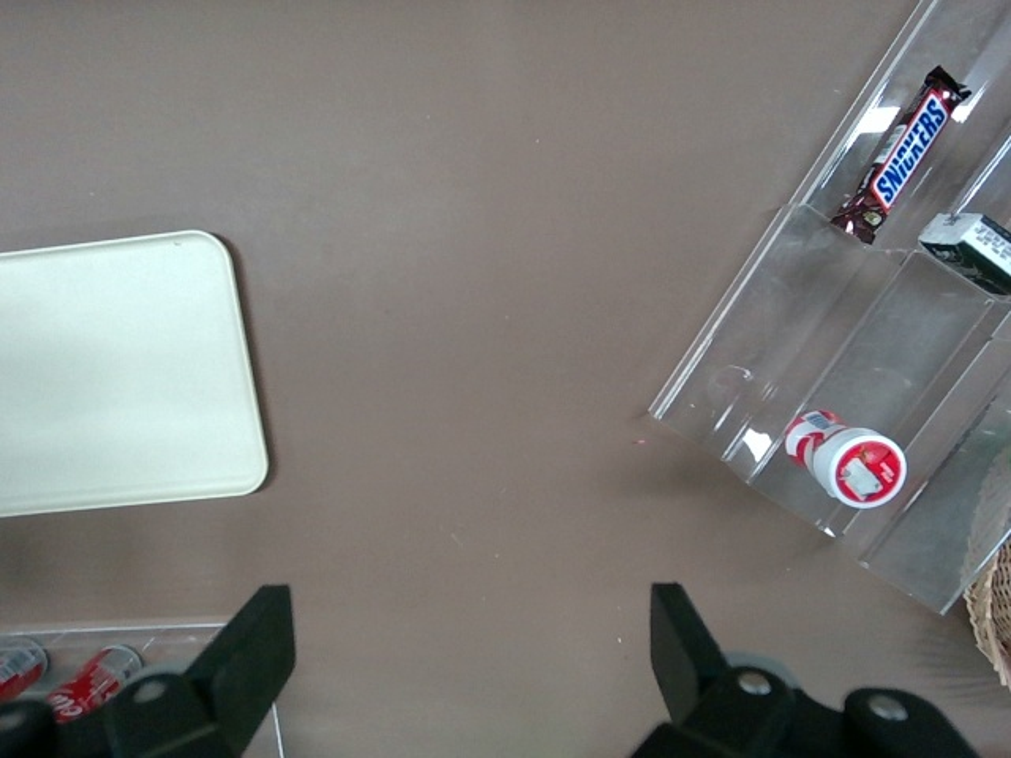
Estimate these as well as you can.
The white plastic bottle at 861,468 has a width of four centimetres.
